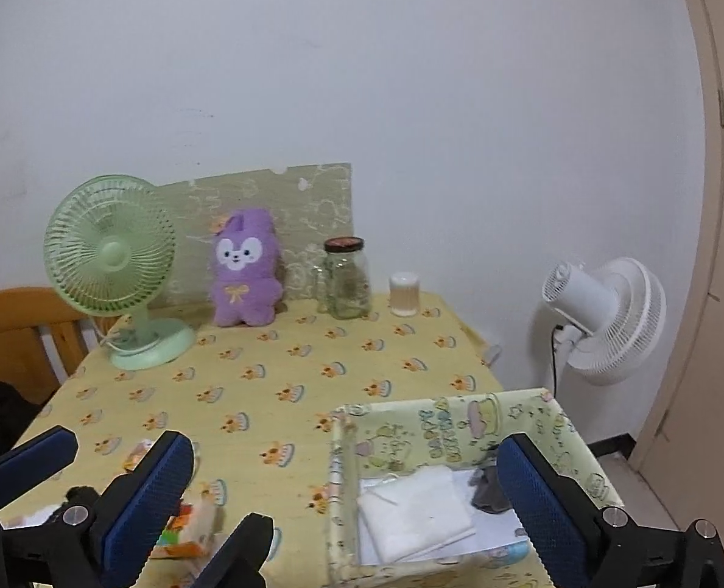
Can you see a pale yellow printed fabric box? Format: JSON Answer: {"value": true}
Is point 260,149 nearer than 30 cm to the camera or not? Format: JSON Answer: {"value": false}
Say the depth of the purple plush toy. Report lengths in cm. Format: JSON Answer: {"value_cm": 66.1}
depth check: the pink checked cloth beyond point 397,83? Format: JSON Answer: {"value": null}
Give the pixel coordinates of the folded white cloth. Format: JSON Answer: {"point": [414, 512]}
Looking at this photo, is point 34,209 or point 605,494 farther from where the picture was taken? Format: JSON Answer: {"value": "point 34,209"}
